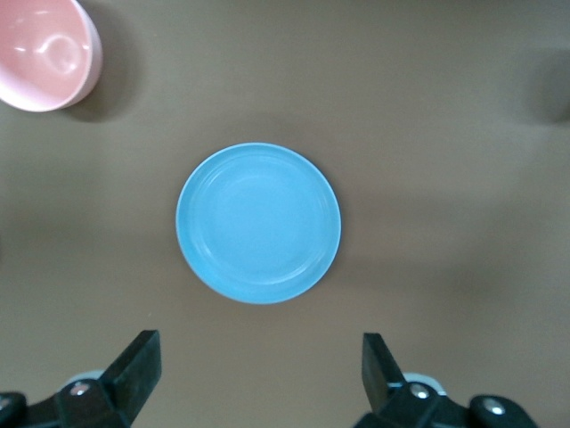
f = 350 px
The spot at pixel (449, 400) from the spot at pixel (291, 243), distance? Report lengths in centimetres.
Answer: approximately 33 cm
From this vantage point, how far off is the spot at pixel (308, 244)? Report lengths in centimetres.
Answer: approximately 44 cm
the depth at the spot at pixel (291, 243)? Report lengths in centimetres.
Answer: approximately 44 cm
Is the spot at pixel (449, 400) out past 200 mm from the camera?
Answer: no
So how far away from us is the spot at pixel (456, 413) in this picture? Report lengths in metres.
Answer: approximately 0.10 m
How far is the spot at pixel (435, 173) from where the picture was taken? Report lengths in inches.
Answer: approximately 16 in
